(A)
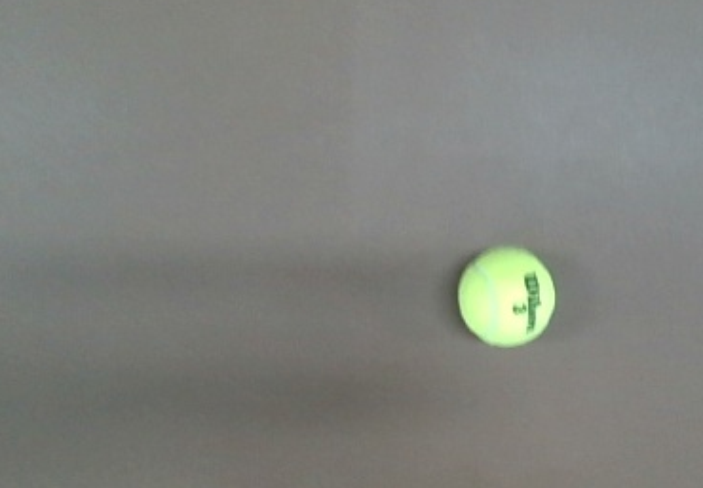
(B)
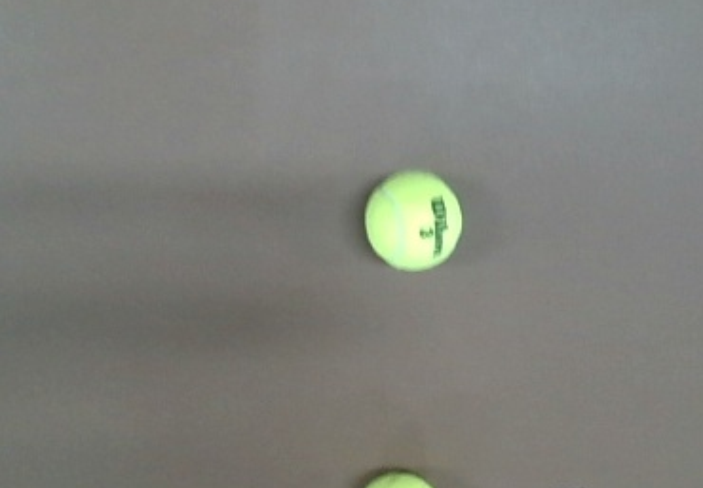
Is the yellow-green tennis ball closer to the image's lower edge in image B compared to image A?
No

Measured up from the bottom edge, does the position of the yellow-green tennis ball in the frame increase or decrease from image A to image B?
Increase

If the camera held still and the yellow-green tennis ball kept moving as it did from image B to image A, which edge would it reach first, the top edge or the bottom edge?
The bottom edge

